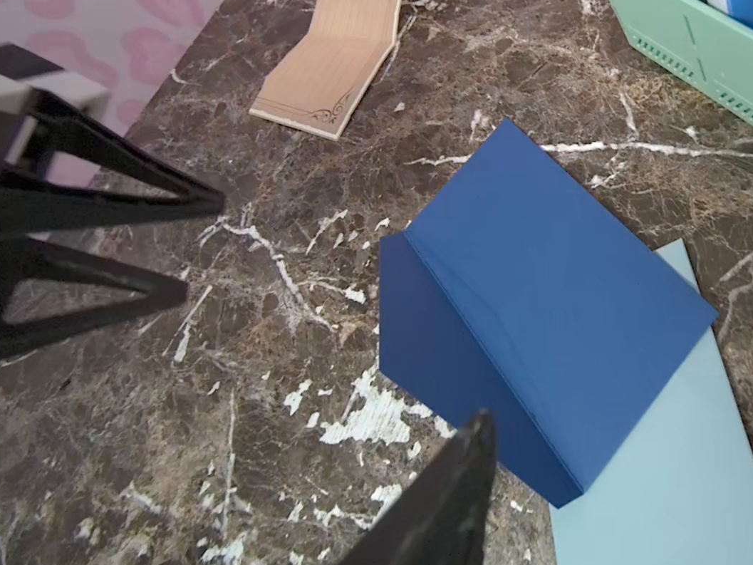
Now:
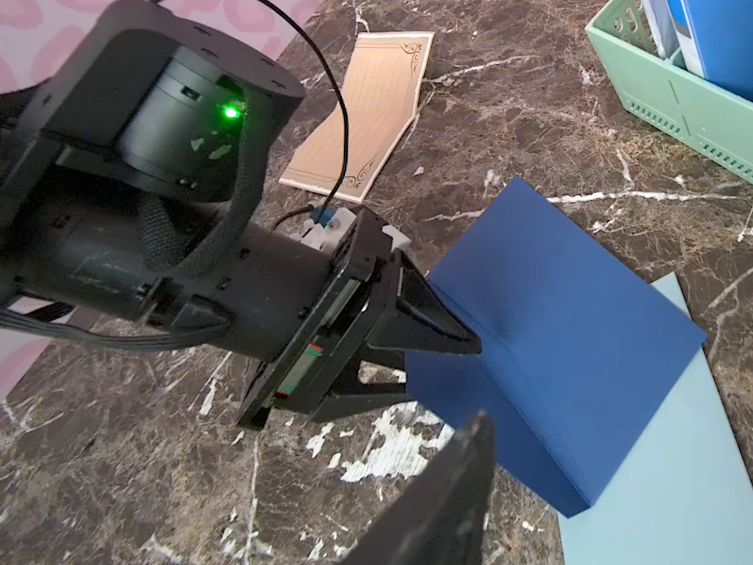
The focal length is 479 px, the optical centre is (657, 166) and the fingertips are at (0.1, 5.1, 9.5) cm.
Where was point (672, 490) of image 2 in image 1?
[673, 482]
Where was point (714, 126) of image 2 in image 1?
[736, 72]
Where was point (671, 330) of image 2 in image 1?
[677, 307]
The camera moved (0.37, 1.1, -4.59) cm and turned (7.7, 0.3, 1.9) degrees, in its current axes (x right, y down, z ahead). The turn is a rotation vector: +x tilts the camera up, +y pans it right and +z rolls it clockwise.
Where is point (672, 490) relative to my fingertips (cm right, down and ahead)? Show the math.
Match in image 1: (673, 482)
Lens distortion: small
Corrected for the turn = (673, 482) rotated by (-7.7, -0.3, -1.9) degrees = (685, 583)
Shift in y = 583 - 490 = 93 px
Pixels from centre = 583 - 166 = 417 px
Depth = (focal length * move down - pixels from centre * move ahead) / shift = (479 * 1.1 - 417 * (-4.59)) / 93 = (526.9 - (-1914.03)) / 93 = 2440.93 / 93 = 26.2 cm
Right of the camera ≈ 0.8 cm
Down from the camera ≈ 16.5 cm
Offset = (right, down, depth) - fingertips = (0.8, 16.5, 26.2) - (0.1, 5.1, 9.5) = (0.7, 11.4, 16.7) cm
Is that point where the fingertips would close? no
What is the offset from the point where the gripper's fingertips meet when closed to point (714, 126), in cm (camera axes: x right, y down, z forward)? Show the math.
Match in image 1: (736, 72)
Lens distortion: small
Corrected for the turn = (736, 72) rotated by (-7.7, -0.3, -1.9) degrees = (730, 135)
Shift in x = 730 - 714 = 16 px
Pixels from centre = 730 - 657 = 73 px
Depth = (focal length * move right - pixels from centre * move ahead) / shift = (479 * 0.37 - 73 * (-4.59)) / 16 = (177.23 - (-335.07)) / 16 = 512.3 / 16 = 32.0 cm
Right of the camera ≈ 3.8 cm
Down from the camera ≈ -2.5 cm
Offset = (right, down, depth) - fingertips = (3.8, -2.5, 32.0) - (0.1, 5.1, 9.5) = (3.7, -7.6, 22.5) cm
Is that point where the fingertips would close? no
